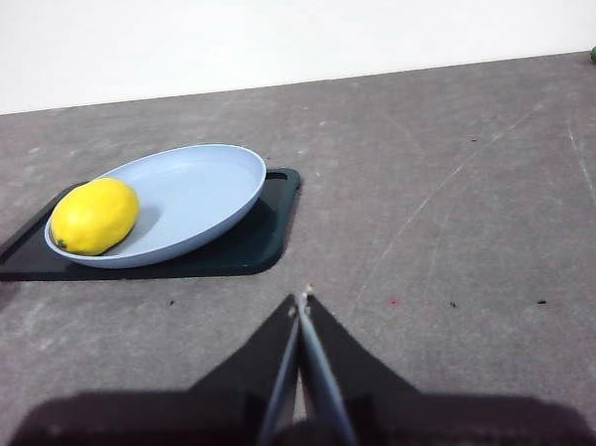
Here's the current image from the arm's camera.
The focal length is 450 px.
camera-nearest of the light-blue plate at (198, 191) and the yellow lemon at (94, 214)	the yellow lemon
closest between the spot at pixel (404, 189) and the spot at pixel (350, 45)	the spot at pixel (404, 189)
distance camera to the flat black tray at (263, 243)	37 centimeters
